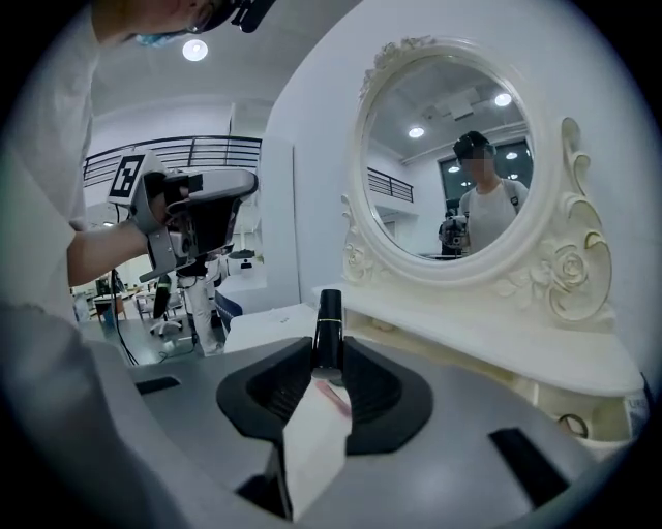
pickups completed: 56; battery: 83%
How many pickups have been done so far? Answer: 56 pickups
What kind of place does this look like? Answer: It looks like a bright indoor space with white walls, ceiling lights and a dark railing on an upper level.
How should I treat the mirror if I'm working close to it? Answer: Gently, without knocking the glass or carved frame.
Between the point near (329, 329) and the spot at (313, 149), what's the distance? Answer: Approx. 99.1 cm.
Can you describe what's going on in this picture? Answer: A gripper with black jaws is holding a small dark cylinder in front of an ornate white dressing table with an oval mirror. A person on the left is holding another gripper device, and someone wearing a dark cap and a pale top is reflected in the mirror. Behind them is a bright room with a railing on an upper level.
